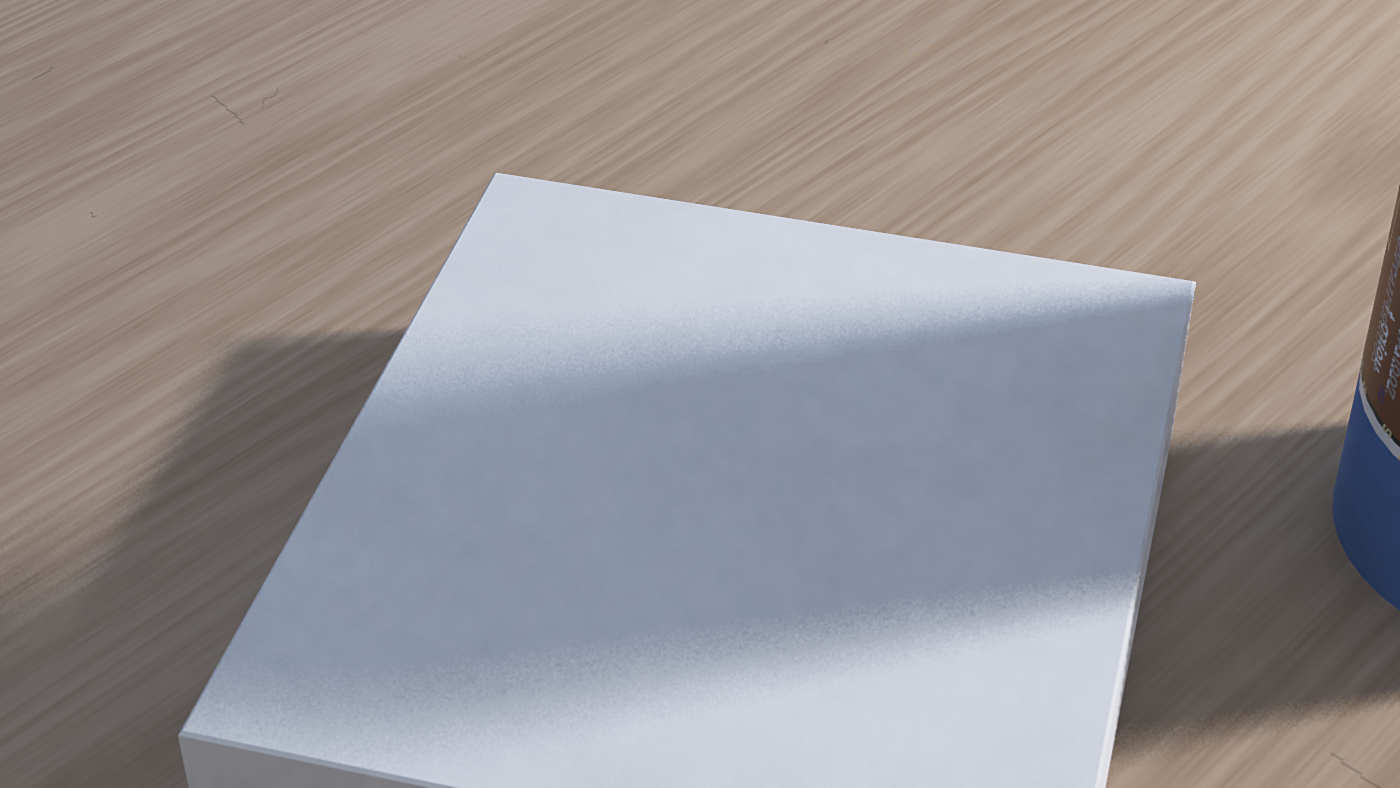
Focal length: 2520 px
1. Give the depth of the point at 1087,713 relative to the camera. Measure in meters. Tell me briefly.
Somewhere near 0.500m.
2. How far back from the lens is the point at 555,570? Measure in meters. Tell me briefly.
Looks like 0.531m.
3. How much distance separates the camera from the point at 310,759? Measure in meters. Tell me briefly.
0.492m from the camera.
